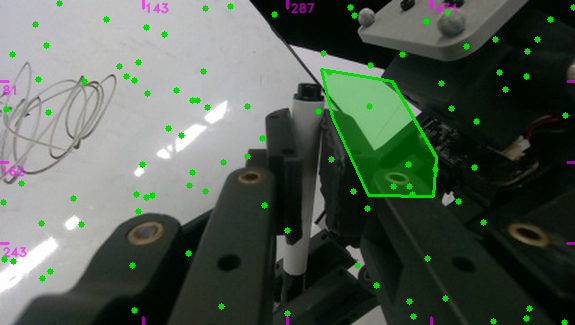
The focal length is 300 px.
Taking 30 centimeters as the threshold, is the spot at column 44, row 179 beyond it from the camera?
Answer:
no
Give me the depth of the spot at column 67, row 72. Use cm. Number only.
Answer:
17.7
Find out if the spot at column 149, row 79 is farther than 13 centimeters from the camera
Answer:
yes
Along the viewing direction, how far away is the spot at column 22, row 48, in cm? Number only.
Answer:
17.0
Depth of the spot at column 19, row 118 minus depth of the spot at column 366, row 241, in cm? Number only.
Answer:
7.1
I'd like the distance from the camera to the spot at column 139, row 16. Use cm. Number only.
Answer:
20.9
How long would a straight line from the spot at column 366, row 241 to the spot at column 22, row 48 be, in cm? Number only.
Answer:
21.5
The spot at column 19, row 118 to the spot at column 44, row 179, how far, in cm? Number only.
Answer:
3.7
